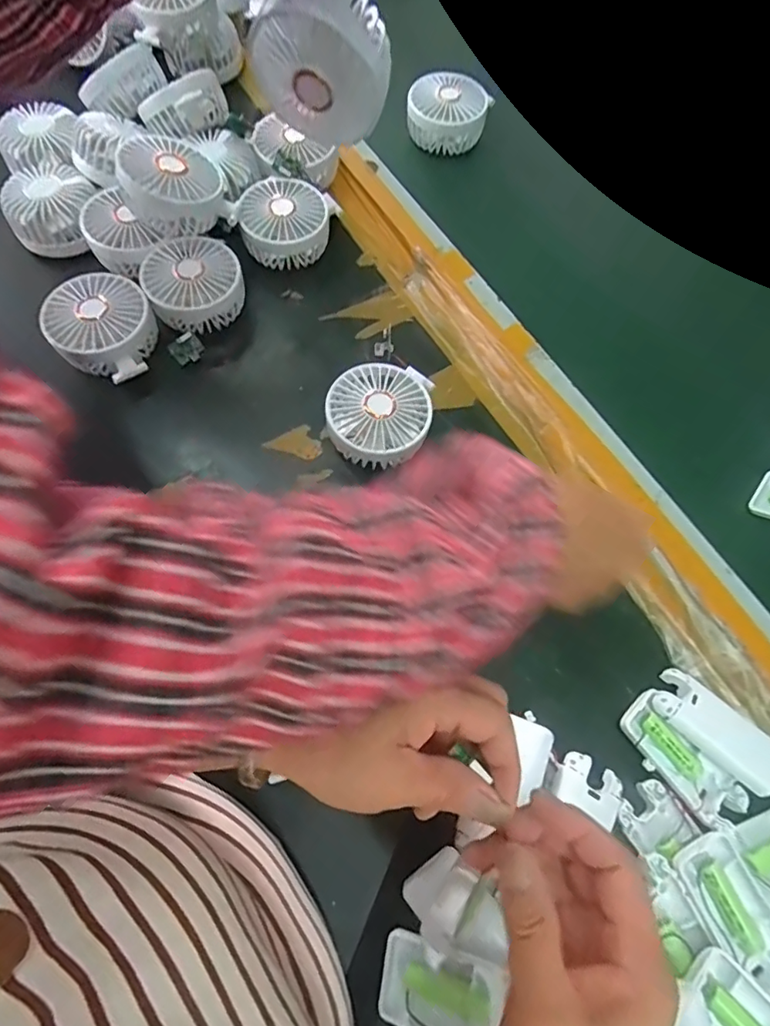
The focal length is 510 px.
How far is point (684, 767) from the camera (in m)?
0.35
